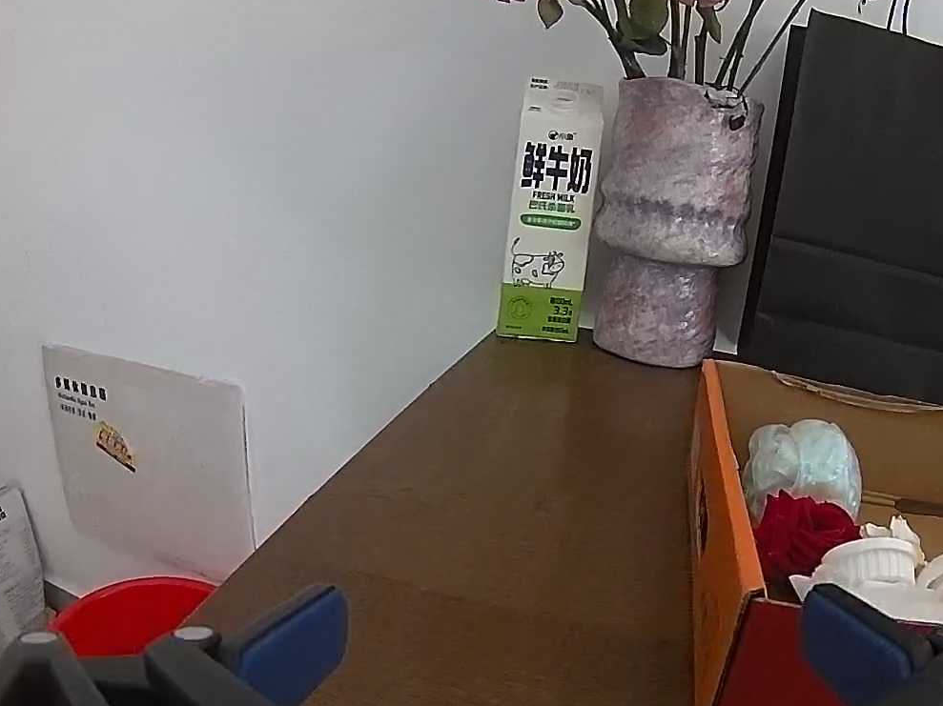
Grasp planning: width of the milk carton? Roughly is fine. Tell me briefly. 0.07 meters
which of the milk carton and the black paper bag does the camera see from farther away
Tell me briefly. The farther one is the milk carton.
